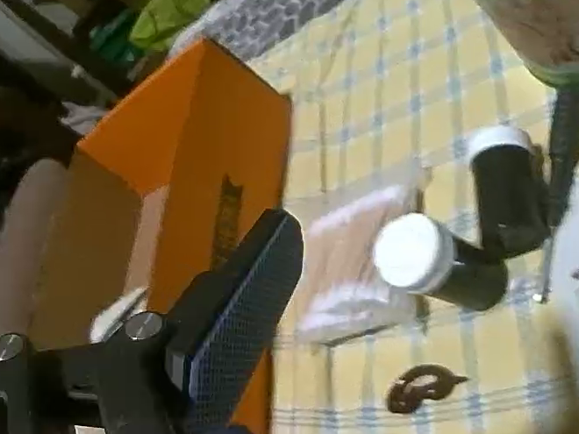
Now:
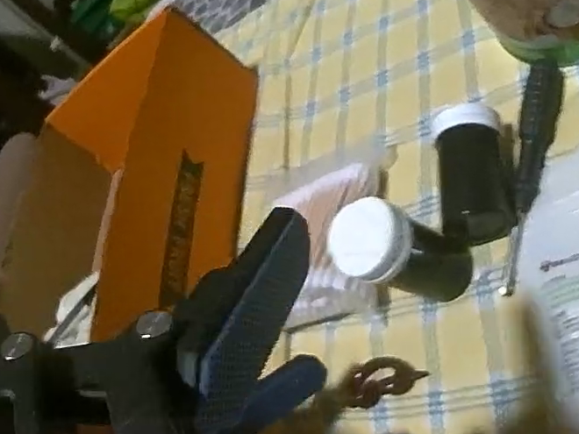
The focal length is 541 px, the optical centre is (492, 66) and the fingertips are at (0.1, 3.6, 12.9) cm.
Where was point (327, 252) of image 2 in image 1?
[372, 266]
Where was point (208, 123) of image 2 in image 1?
[245, 148]
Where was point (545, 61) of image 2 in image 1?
[571, 86]
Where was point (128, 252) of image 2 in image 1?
[173, 273]
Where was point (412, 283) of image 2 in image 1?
[452, 294]
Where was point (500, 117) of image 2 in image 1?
[530, 138]
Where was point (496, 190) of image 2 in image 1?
[530, 205]
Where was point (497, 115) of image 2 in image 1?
[528, 136]
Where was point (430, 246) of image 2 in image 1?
[470, 259]
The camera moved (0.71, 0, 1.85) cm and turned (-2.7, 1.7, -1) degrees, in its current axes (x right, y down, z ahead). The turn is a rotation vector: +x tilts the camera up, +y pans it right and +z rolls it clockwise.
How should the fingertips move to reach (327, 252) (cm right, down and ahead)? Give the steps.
Same point in image 1: (372, 266)
Lens distortion: too large to triangulate
Estimated depth ≈ 22.9 cm
Right of the camera ≈ -7.5 cm
Down from the camera ≈ 8.5 cm
Offset = (right, down, depth) - fingertips = (-7.5, 8.5, 22.9) - (0.1, 3.6, 12.9) = (-7.6, 4.9, 10.0) cm
Between the fingers? no
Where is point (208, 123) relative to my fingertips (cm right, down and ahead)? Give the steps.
Same point in image 1: (245, 148)
Lens distortion: too large to triangulate
Estimated depth ≈ 30.6 cm
Right of the camera ≈ -17.9 cm
Down from the camera ≈ 3.6 cm
Offset = (right, down, depth) - fingertips = (-17.9, 3.6, 30.6) - (0.1, 3.6, 12.9) = (-18.0, 0.0, 17.7) cm
Between the fingers? no
